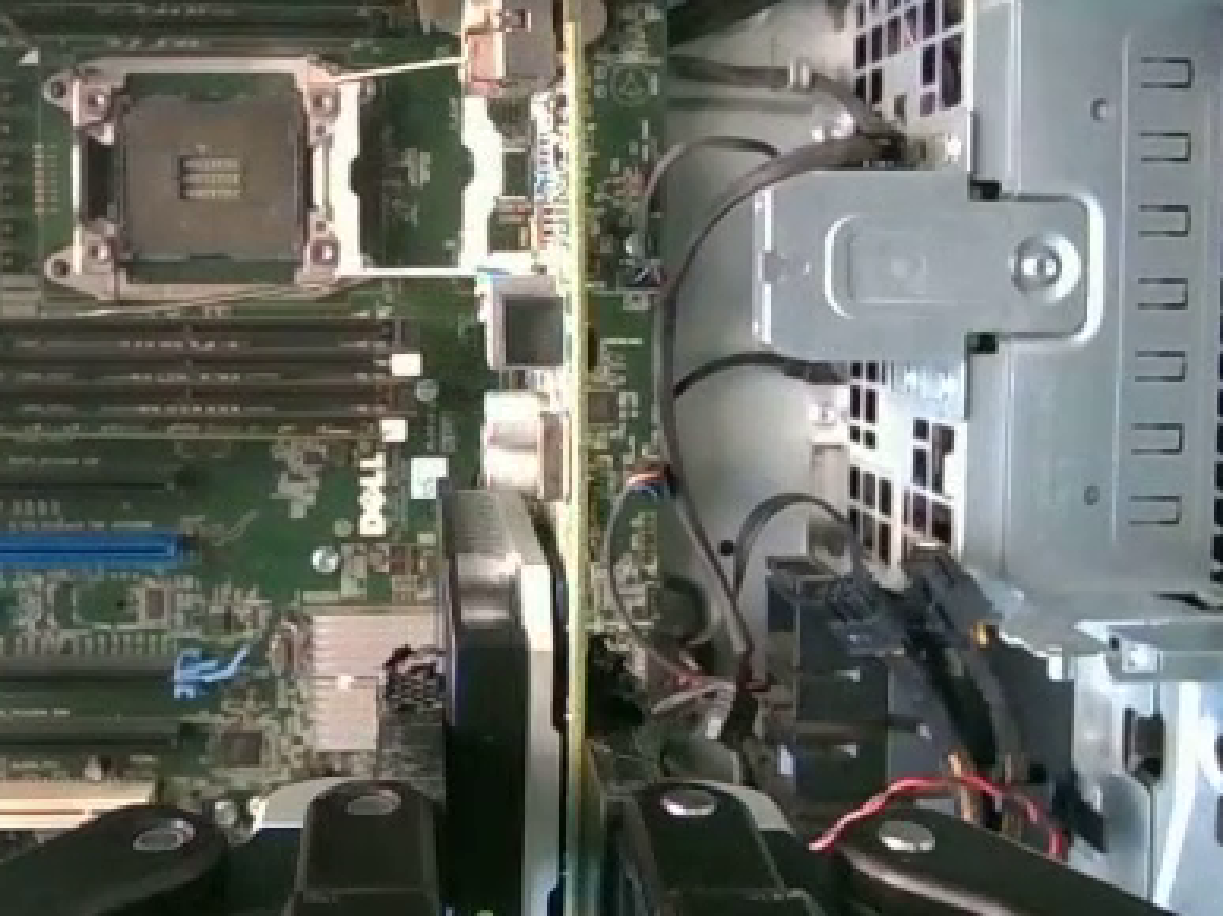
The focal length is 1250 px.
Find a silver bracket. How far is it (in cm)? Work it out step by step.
Pixel: (886, 266)
Endpoints: (756, 266), (1088, 266)
Size in pixels = 1088 − 756 = 332 px
True size ≈ 8.6 cm
Depth = focal length × true size / size in pixels = 1250 × 8.6 / 332 = 32.4 cm
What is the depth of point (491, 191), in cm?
34.2
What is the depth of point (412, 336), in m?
0.391
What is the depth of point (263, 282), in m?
0.390
